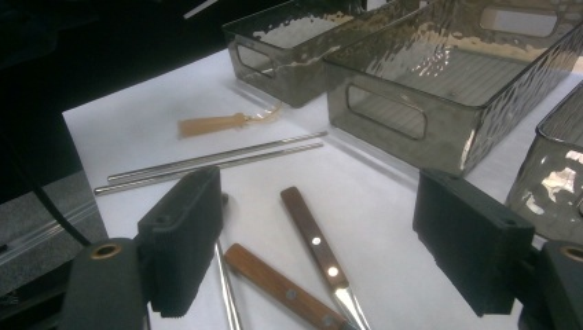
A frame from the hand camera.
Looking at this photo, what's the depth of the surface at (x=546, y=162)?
6.9 in
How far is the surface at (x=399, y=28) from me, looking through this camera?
13.8 in
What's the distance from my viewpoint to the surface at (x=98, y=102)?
18.5 in
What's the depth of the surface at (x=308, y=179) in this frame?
11.0 in
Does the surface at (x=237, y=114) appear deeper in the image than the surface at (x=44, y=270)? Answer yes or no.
No
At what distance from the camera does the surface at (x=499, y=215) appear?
2.8 in
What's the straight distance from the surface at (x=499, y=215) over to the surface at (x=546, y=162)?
5.8 in
